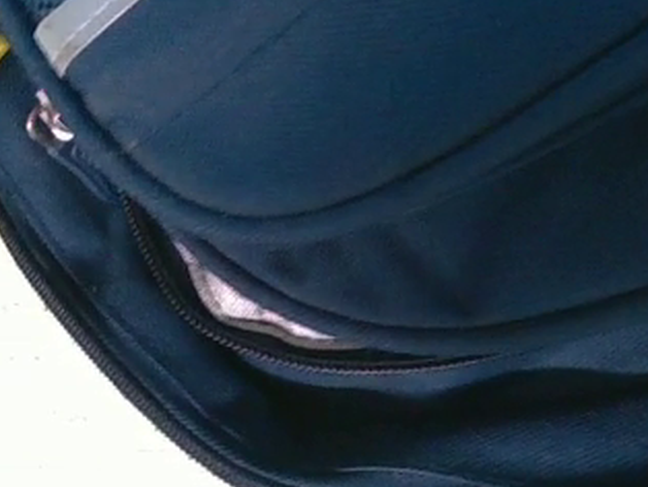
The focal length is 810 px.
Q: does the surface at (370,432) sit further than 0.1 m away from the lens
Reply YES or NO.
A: YES.
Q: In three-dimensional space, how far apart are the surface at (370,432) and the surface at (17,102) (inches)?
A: 4 in.
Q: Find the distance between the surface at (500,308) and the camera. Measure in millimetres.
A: 141 mm.
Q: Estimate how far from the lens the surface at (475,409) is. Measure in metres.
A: 0.15 m.
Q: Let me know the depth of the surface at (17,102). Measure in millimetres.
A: 175 mm.
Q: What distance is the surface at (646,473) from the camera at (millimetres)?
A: 136 mm.
